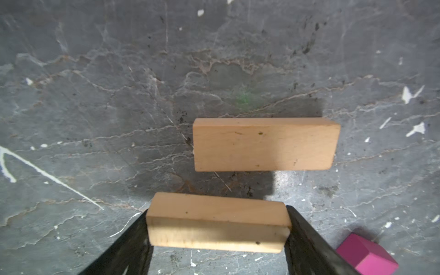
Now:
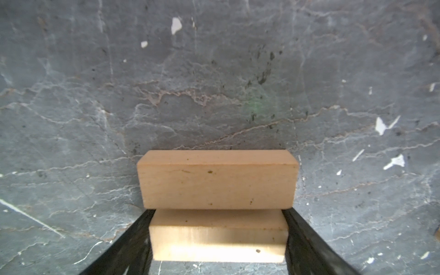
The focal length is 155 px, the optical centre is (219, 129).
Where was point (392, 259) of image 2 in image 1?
[407, 223]
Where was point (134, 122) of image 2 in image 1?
[184, 91]
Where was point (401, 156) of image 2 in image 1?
[422, 123]
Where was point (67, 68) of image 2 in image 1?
[123, 35]
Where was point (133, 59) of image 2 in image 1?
[189, 28]
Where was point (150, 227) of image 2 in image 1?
moved
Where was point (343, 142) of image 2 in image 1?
[373, 110]
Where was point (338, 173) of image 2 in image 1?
[366, 140]
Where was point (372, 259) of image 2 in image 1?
[389, 223]
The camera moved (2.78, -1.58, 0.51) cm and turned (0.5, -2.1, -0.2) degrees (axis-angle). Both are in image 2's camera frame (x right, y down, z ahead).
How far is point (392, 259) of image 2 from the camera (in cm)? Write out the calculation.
Match in image 1: (407, 223)
Lens distortion: small, but non-square pixels can throw off triangulation
Estimated depth ≈ 10.8 cm
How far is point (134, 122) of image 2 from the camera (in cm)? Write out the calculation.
Match in image 1: (184, 91)
Lens distortion: small
With the camera's turn undone = (184, 91) rotated by (-0.5, 2.1, 0.2) degrees = (190, 93)
Disparity in x = 190 - 134 = 56 px
Pixels from centre = 190 - 219 = -29 px
Depth = (focal length · move right - pixels from centre · move ahead) / disparity = (155 · 2.78 - (-29) · 0.51) / 56 = (430.9 - (-14.79)) / 56 = 445.69 / 56 = 8.0 cm
